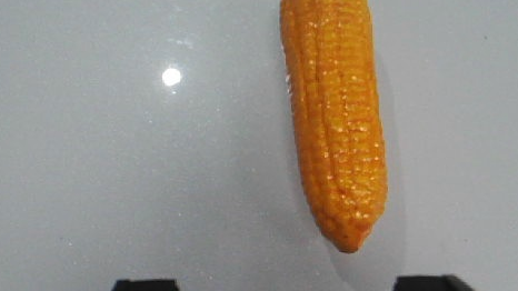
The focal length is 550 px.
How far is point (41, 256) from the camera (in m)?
0.266
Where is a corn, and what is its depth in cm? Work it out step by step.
Pixel: (325, 17)
Endpoints: (293, 115), (378, 106)
Apparent span = sqrt((378 - 293)^2 + (115 - 106)^2) = 85 px
Physical span: about 3.8 cm
Depth = focal length * physical span / apparent span = 550 * 3.8 / 85 = 24.6 cm
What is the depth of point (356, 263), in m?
0.255
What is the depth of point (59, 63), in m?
0.303
